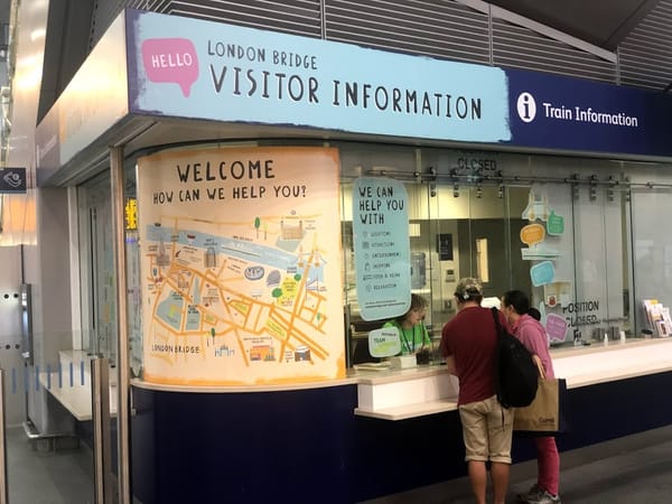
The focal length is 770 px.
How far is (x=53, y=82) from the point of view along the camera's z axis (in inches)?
294

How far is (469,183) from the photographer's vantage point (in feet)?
21.3

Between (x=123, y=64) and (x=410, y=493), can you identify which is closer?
(x=123, y=64)

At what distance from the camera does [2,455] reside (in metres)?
4.66

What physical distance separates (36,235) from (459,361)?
4.72 metres

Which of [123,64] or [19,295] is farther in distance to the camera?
[19,295]

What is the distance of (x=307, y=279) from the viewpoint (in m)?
5.41

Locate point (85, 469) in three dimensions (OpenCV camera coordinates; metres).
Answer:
(-1.76, 1.53, 5.46)

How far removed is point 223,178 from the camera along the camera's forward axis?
5305 millimetres

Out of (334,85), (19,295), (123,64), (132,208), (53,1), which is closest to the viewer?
(123,64)

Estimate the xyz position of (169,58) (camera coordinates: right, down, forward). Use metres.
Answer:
(-0.94, -1.09, 4.36)

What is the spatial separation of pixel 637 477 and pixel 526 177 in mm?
2762

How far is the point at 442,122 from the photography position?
18.4ft

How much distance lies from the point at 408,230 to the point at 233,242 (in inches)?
58.5

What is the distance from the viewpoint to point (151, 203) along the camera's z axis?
5.57 meters

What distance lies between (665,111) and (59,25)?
226 inches

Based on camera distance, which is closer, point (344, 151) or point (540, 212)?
point (344, 151)

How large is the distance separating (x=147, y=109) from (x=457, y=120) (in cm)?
241

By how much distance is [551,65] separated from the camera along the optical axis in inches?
273

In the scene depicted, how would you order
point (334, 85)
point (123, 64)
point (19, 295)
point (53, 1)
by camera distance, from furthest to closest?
point (19, 295) → point (53, 1) → point (334, 85) → point (123, 64)

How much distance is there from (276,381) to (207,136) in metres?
1.75

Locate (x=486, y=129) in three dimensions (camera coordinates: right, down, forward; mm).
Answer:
(1146, -933, 5891)

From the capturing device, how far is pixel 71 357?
18.1ft
